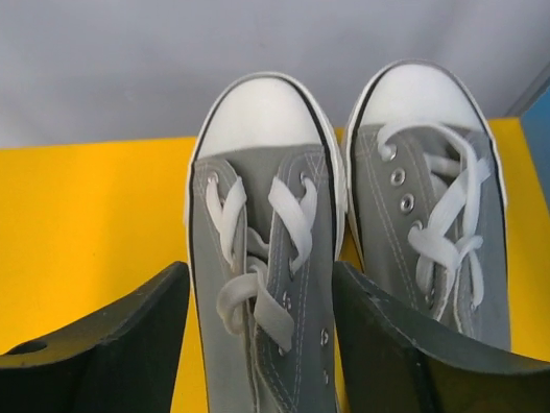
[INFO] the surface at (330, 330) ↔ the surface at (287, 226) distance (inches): 1.9
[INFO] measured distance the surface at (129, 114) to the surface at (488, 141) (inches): 14.2
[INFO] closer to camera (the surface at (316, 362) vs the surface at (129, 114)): surface at (316, 362)
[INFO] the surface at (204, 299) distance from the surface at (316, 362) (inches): 2.6
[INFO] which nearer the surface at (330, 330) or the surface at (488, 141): surface at (330, 330)
